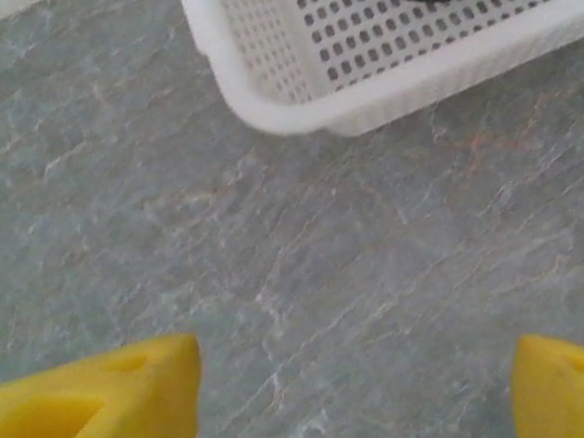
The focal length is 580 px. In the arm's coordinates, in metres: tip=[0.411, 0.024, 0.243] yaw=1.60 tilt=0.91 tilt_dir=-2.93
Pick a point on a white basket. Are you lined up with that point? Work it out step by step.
White basket: at (308, 54)
Going straight down, the gripper lands at: (454, 396)
Gap right in the image ≈ -0.079 m
Gap up in the image ≈ 0.206 m
Image right, in the arm's axes = (cos(yaw), sin(yaw)) = (cos(1.60), sin(1.60)) = (-0.029, 1.000)
Image up, in the arm's axes = (-sin(yaw), cos(yaw)) = (-1.000, -0.029)
Move = gap right · image right + gap up · image up = -0.079 · (-0.029, 1.000) + 0.206 · (-1.000, -0.029) = (-0.204, -0.085) m
Target = tip + move = (0.411, 0.024) + (-0.204, -0.085) = (0.207, -0.061) m
Length of the move = √((-0.204)² + (-0.085)²) = 0.221 m
Lined up (within 0.02 m)? 0.221 ≥ 0.02, so no
